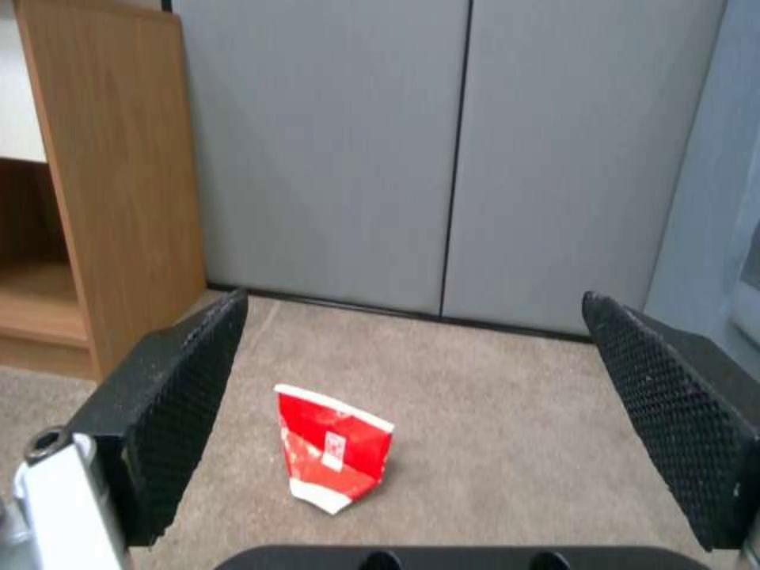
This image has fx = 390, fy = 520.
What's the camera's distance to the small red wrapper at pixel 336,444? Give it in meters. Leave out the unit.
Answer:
0.514
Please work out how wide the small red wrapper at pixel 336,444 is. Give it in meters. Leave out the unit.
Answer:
0.140
